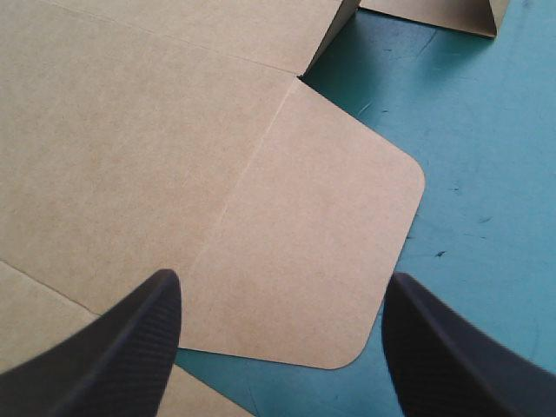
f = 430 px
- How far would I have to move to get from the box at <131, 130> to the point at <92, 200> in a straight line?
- 5.5 centimeters
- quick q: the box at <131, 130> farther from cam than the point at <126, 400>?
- yes
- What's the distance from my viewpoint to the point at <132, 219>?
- 26.0 centimeters
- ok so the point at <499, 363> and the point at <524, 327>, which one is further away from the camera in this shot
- the point at <524, 327>
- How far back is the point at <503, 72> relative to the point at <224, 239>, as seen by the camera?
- 3.8 centimeters
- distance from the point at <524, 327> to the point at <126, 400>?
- 19.8 centimeters
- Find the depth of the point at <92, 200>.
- 26.9 centimeters
